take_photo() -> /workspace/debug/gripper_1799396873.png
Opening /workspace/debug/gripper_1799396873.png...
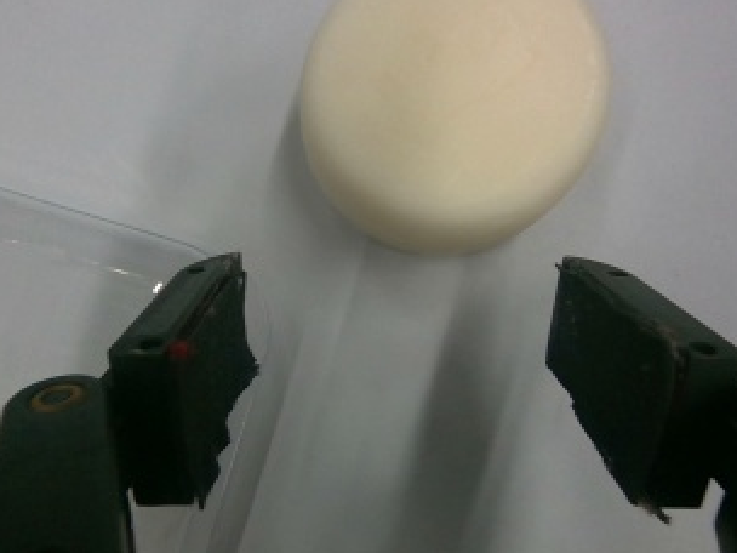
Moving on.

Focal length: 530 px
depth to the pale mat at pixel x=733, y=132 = 5.4 inches
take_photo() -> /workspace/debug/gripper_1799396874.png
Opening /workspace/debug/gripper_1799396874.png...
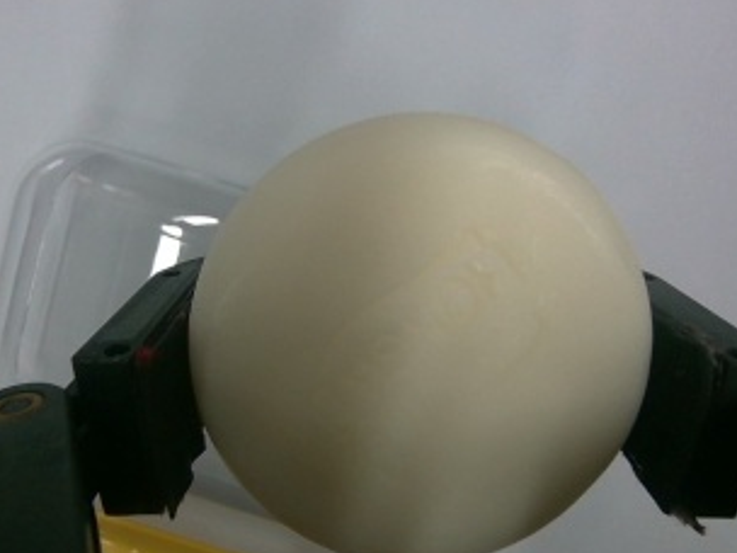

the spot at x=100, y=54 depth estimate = 6.4 inches
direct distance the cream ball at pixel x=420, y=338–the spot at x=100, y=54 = 6.0 inches
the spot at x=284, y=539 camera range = 6.8 inches
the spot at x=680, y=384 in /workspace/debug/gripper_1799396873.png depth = 2.7 inches
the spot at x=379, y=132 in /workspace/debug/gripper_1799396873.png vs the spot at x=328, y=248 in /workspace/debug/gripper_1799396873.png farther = the spot at x=328, y=248 in /workspace/debug/gripper_1799396873.png
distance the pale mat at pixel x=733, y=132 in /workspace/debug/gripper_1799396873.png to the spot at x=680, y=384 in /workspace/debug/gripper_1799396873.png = 3.9 inches
